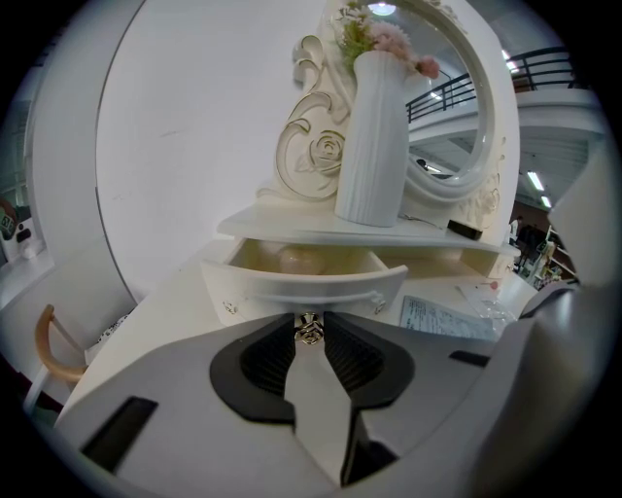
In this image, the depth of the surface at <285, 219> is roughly 164 millimeters.
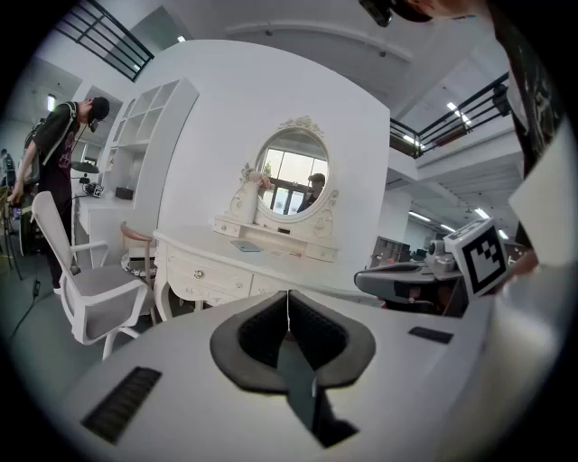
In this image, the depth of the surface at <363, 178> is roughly 799 millimeters.
